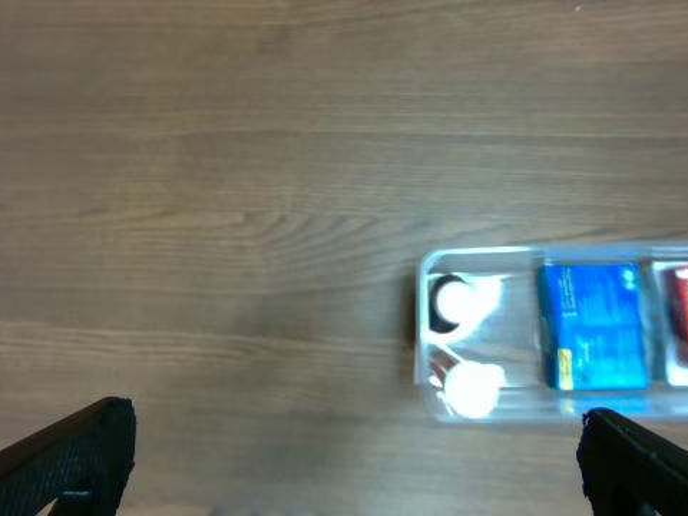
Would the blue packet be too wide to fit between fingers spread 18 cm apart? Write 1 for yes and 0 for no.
0

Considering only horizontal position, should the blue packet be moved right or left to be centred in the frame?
left

